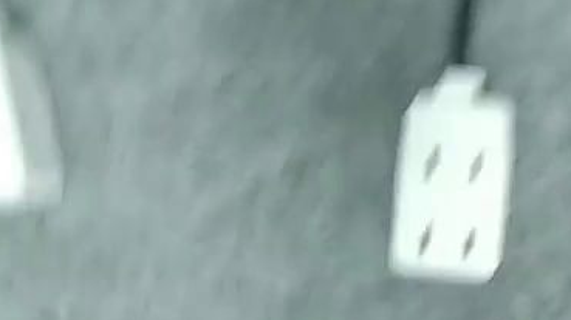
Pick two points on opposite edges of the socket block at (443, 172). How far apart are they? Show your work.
Actual size ~ 3.1 cm
Endpoints: (397, 167), (509, 179)
Apparent size = sqrt((509 - 397)**2 + (179 - 167)**2) = 113 px
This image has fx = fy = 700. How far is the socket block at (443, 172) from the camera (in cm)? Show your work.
Depth = focal length * actual size / apparent size = 700 * 3.1 / 113 = 19.2 cm
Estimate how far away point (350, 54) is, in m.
0.208
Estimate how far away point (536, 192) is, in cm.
20.7
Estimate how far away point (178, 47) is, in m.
0.213
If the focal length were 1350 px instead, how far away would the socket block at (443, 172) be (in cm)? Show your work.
Depth = focal length * actual size / apparent size = 1350 * 3.1 / 113 = 37.0 cm
